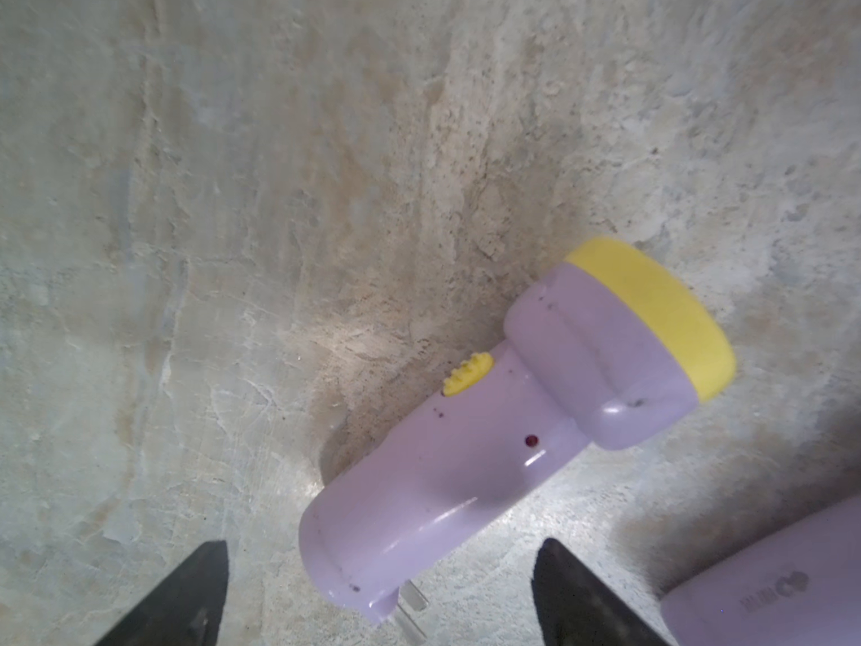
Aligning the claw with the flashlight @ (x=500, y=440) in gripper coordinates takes 3.0 centimetres right and 2.3 centimetres up.
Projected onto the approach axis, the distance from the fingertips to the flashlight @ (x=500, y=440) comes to 1.2 centimetres.
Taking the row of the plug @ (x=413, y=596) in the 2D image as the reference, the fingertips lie above it.
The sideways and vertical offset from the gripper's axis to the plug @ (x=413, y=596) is 1.3 centimetres right and 6.5 centimetres down.
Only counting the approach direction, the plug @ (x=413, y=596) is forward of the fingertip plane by 2.8 centimetres.
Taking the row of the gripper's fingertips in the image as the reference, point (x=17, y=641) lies below it.
